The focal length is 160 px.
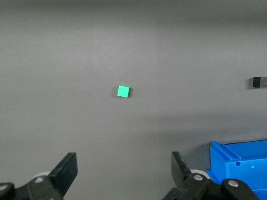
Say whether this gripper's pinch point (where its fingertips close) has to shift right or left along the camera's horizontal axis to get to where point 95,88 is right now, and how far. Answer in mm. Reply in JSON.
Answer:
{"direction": "left", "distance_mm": 131}

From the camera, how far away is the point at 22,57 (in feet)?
1.859

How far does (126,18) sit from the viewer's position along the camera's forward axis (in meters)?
0.538

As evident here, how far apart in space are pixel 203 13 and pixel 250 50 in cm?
20.3

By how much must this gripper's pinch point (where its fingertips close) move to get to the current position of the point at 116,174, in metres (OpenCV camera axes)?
(-0.063, 0.226, 0.471)

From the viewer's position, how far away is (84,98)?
587 millimetres

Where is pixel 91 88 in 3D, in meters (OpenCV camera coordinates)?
(-0.154, -0.048, 0.580)

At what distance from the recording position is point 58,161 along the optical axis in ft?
2.070

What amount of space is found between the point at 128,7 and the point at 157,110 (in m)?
0.361

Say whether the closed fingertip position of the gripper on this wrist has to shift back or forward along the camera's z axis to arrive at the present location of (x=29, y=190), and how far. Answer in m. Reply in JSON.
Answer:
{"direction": "back", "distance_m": 0.067}

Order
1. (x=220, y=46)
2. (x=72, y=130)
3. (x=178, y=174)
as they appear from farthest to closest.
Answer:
(x=72, y=130) > (x=220, y=46) > (x=178, y=174)

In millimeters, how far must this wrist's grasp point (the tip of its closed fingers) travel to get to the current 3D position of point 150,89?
431

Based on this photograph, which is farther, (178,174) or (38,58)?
(38,58)

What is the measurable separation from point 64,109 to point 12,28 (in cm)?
32.4

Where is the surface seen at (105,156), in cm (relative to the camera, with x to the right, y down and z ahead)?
(-11.4, 21.2, 62.3)

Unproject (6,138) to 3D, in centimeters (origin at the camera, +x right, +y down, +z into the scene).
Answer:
(-49.7, 14.4, 62.0)

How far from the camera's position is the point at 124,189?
64.4 centimetres

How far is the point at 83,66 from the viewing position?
22.34 inches

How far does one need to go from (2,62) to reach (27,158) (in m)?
0.372

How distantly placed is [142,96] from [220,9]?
38.4 centimetres

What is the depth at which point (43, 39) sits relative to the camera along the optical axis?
0.554 meters

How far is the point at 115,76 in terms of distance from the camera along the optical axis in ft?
1.875

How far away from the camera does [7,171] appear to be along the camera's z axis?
64.4 centimetres

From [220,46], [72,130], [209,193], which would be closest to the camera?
[209,193]

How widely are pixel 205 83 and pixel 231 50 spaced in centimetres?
13.9

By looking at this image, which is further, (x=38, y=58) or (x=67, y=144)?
(x=67, y=144)

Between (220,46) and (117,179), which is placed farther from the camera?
(117,179)
